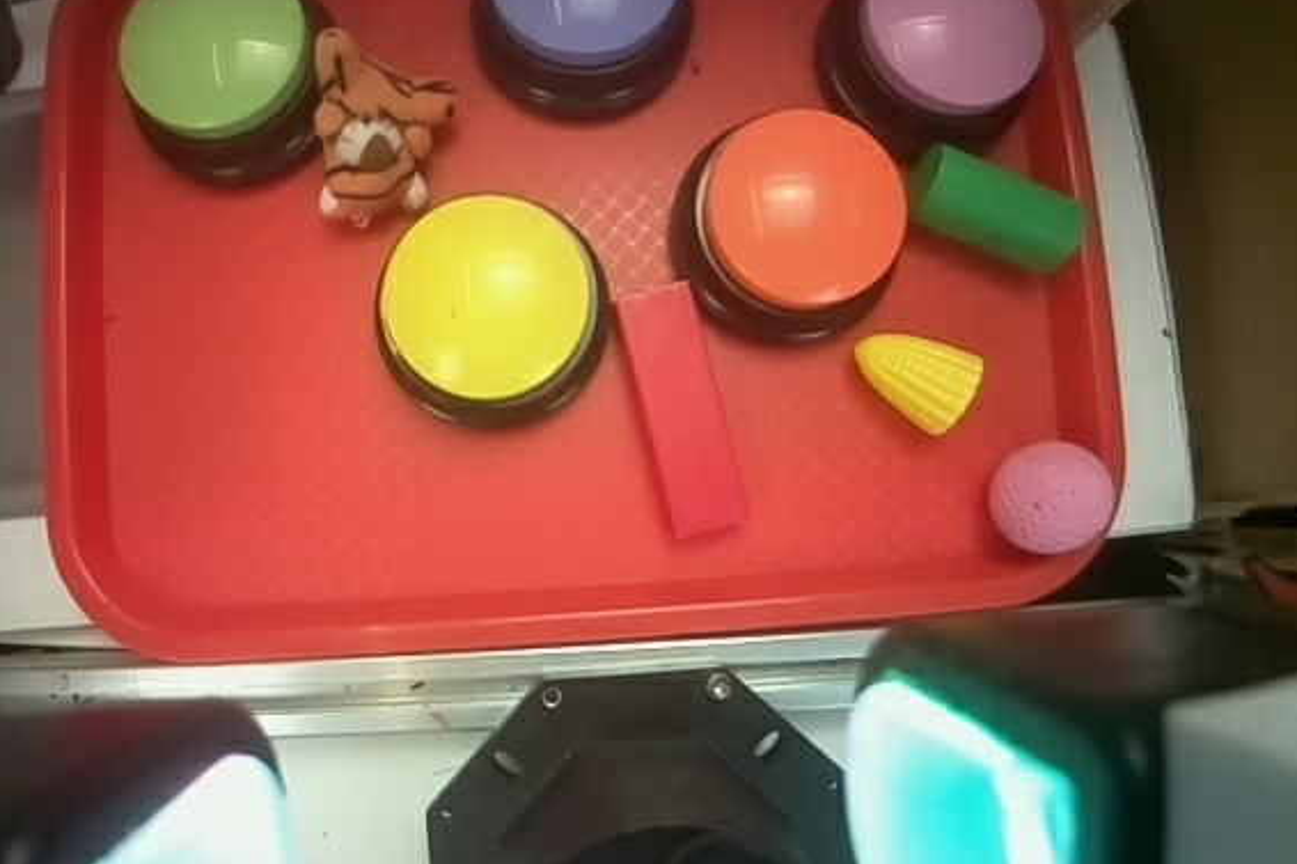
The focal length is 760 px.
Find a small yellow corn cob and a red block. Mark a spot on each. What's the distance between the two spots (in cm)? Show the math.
Small yellow corn cob: at (920, 381), depth ≈ 26.9 cm
Red block: at (684, 409), depth ≈ 28.0 cm
Gap across the image ≈ 8.4 cm
Depth gap = 28.0 - 26.9 = 1.1 cm
Total distance = √(gap across the image² + depth gap²) = √(8.4² + 1.1²) = 8.5 cm
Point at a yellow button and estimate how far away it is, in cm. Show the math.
Pixel: (489, 299)
Edge pixels: (492, 195), (492, 427)
Size in pixels = 427 - 195 = 232 px
Actual size ≈ 8.1 cm
Distance from the camera = focal length × actual size / size in pixels = 760 × 8.1 / 232 = 26.5 cm
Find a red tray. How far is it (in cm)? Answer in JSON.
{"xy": [228, 535], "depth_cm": 29.0}
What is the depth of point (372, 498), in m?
0.291
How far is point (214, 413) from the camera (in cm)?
29.2
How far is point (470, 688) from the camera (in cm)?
28.8
